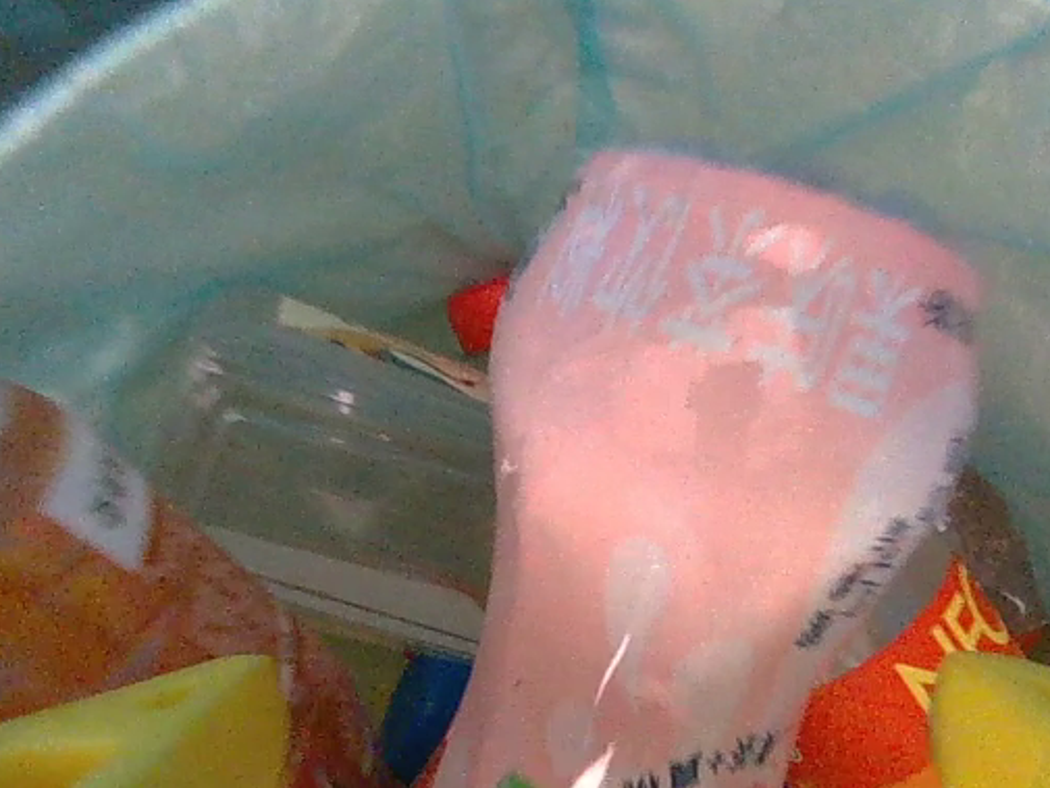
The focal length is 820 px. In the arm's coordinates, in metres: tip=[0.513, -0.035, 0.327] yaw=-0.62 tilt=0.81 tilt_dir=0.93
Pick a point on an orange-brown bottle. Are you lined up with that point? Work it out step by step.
Orange-brown bottle: pixel (53, 531)
Where the gripper would land if lowered straight down: (607, 695)
Gap right in the picture ≈ -0.062 m
Gap up in the picture ≈ 0.017 m
Picture right, in the arm's axes = (cos(yaw), sin(yaw)) = (cos(-0.62), sin(-0.62)) = (0.814, -0.581)
Picture up, in the arm's axes = (-sin(yaw), cos(yaw)) = (0.581, 0.814)
Move = gap right · picture right + gap up · picture up = -0.062 · (0.814, -0.581) + 0.017 · (0.581, 0.814) = (-0.041, 0.050) m
Goal = tip + move = (0.513, -0.035) + (-0.041, 0.050) = (0.472, 0.015) m
Distance to move = √((-0.041)² + 0.050²) = 0.065 m
Lined up (within 0.02 m)? 0.065 ≥ 0.02, so no
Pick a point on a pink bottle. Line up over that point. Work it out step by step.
Pink bottle: pixel (718, 510)
Where the gripper would land if lowered straight down: (607, 695)
Gap right in the picture ≈ 0.013 m
Gap up in the picture ≈ 0.020 m
Picture right, in the arm's axes = (cos(yaw), sin(yaw)) = (cos(-0.62), sin(-0.62)) = (0.814, -0.581)
Picture up, in the arm's axes = (-sin(yaw), cos(yaw)) = (0.581, 0.814)
Move = gap right · picture right + gap up · picture up = 0.013 · (0.814, -0.581) + 0.020 · (0.581, 0.814) = (0.022, 0.009) m
Goal = tip + move = (0.513, -0.035) + (0.022, 0.009) = (0.535, -0.026) m
Distance to move = √(0.022² + 0.009²) = 0.024 m
Already lined up (within 0.02 m)? 0.024 ≥ 0.02, so no
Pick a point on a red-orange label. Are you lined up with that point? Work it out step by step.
Red-orange label: pixel (905, 697)
Where the gripper would land if lowered straight down: (607, 695)
Gap right in the picture ≈ 0.056 m
Gap up in the picture ≈ -0.001 m
Picture right, in the arm's axes = (cos(yaw), sin(yaw)) = (cos(-0.62), sin(-0.62)) = (0.814, -0.581)
Picture up, in the arm's axes = (-sin(yaw), cos(yaw)) = (0.581, 0.814)
Move = gap right · picture right + gap up · picture up = 0.056 · (0.814, -0.581) + (-0.001) · (0.581, 0.814) = (0.045, -0.033) m
Goal = tip + move = (0.513, -0.035) + (0.045, -0.033) = (0.558, -0.068) m
Distance to move = √(0.045² + (-0.033)²) = 0.056 m
Lined up (within 0.02 m)? 0.056 ≥ 0.02, so no
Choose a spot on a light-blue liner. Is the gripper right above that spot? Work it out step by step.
Light-blue liner: pixel (801, 53)
Where the gripper would land if lowered straight down: (607, 695)
Gap right in the picture ≈ 0.039 m
Gap up in the picture ≈ 0.115 m
Picture right, in the arm's axes = (cos(yaw), sin(yaw)) = (cos(-0.62), sin(-0.62)) = (0.814, -0.581)
Picture up, in the arm's axes = (-sin(yaw), cos(yaw)) = (0.581, 0.814)
Move = gap right · picture right + gap up · picture up = 0.039 · (0.814, -0.581) + 0.115 · (0.581, 0.814) = (0.099, 0.071) m
Goal = tip + move = (0.513, -0.035) + (0.099, 0.071) = (0.612, 0.036) m
Distance to move = √(0.099² + 0.071²) = 0.122 m
Lined up (within 0.02 m)? 0.122 ≥ 0.02, so no
